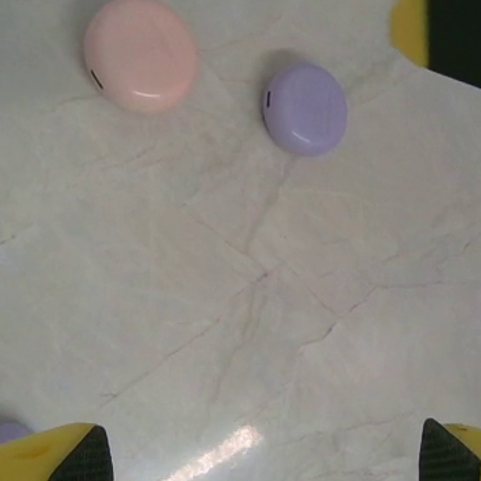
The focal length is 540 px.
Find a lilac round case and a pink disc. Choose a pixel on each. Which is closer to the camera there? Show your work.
Lilac round case: pixel (305, 101), depth ≈ 27.9 cm
Pink disc: pixel (139, 50), depth ≈ 22.8 cm
Compare the depths: 22.8 < 27.9
Closer: pink disc
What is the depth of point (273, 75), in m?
0.29
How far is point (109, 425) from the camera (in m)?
0.23
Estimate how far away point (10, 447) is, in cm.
7.8
